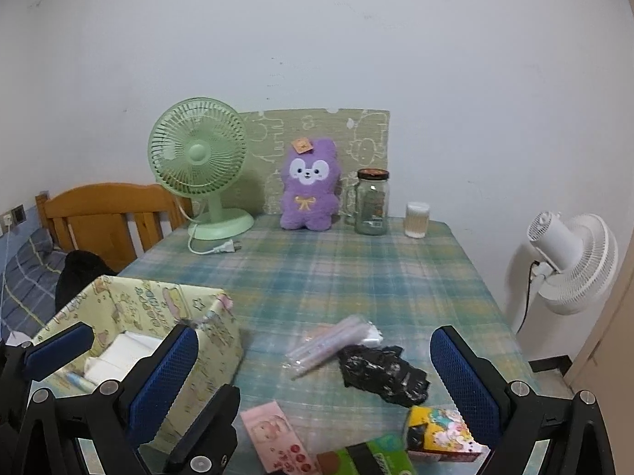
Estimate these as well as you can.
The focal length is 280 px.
[request] Trimming a strip off just one side edge, which side, right or left, would you crop to cut out the purple plush but keep the green desk fan?
[reply] Right.
[request] Spin the picture half a turn in its own plane. Which side of the purple plush is the green desk fan on then, left or right?
[reply] Right.
